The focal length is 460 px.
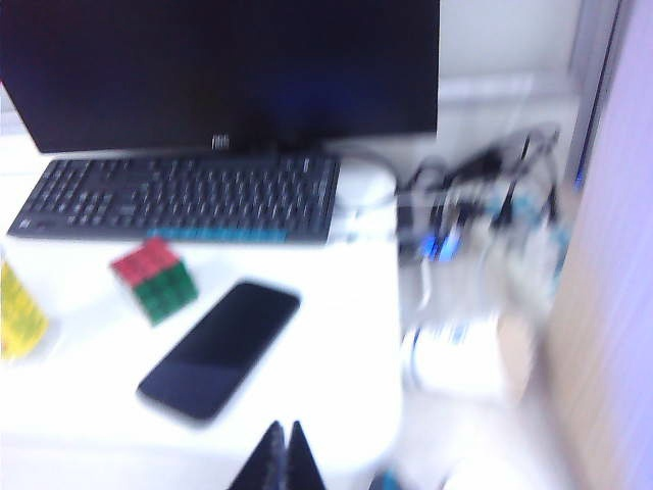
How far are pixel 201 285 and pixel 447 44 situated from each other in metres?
0.438

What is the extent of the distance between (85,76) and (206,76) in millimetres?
162

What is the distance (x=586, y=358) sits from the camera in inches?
13.53

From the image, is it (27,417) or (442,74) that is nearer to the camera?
(27,417)

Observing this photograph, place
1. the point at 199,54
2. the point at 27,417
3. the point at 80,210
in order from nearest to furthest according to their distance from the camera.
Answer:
the point at 27,417
the point at 199,54
the point at 80,210

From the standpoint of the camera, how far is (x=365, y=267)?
1.653 ft

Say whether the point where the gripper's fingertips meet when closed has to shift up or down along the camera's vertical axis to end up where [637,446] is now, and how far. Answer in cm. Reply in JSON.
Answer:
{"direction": "down", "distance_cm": 8.1}

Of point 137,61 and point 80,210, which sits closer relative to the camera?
point 137,61

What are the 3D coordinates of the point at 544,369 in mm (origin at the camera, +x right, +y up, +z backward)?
(203, -120, -446)

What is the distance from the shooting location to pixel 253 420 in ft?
1.235

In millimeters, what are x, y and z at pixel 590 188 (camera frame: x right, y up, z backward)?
(179, 38, -324)

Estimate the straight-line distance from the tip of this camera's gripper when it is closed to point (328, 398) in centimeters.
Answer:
30.1

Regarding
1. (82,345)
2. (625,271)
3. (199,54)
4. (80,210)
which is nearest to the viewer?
(625,271)

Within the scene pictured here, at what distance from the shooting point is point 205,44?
1.726 ft

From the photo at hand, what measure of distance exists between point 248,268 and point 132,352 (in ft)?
0.477

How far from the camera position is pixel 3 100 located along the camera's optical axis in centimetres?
72.3

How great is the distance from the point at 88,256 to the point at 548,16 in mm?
647

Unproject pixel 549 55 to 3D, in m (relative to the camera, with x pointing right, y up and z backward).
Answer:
(0.282, 0.244, -0.606)

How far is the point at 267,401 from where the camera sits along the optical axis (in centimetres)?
38.8

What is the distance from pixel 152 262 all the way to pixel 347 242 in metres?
0.212

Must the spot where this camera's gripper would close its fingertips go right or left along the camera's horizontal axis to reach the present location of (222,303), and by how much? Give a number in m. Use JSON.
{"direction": "left", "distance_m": 0.103}

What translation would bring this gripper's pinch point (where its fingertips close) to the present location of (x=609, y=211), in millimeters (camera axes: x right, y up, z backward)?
(184, 57, -198)

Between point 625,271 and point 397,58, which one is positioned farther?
point 397,58

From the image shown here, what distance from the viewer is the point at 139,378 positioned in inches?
16.80

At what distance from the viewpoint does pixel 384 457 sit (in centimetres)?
34.6

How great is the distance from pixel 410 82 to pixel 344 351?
303 millimetres

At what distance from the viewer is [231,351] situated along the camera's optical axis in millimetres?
421
